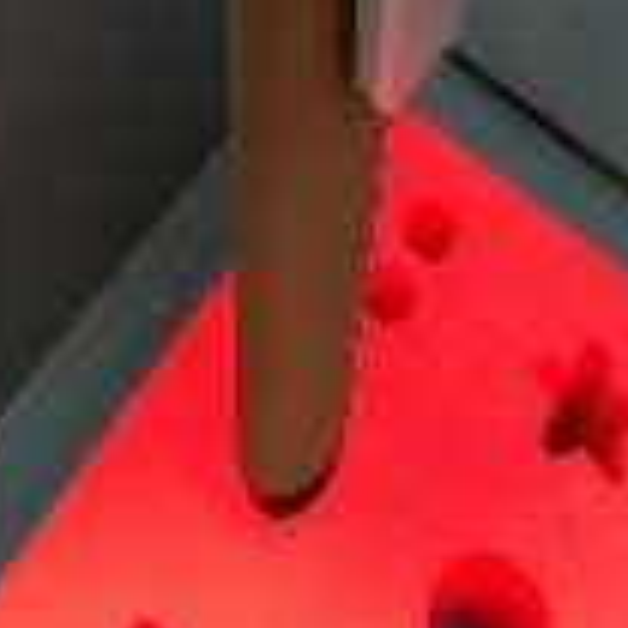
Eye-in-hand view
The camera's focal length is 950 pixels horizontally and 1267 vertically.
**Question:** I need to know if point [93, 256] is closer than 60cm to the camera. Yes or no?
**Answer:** Yes.

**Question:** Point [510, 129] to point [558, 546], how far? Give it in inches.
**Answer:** Roughly 6.6in in a straight line.

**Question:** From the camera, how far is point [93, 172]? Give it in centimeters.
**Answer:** Looks like 35.2cm.

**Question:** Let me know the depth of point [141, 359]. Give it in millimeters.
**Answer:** Somewhere near 364mm.

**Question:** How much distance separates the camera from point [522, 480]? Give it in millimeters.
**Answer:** It's 298mm away.

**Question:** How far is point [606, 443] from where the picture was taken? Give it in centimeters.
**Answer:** Point [606, 443] sits about 32.8cm away.

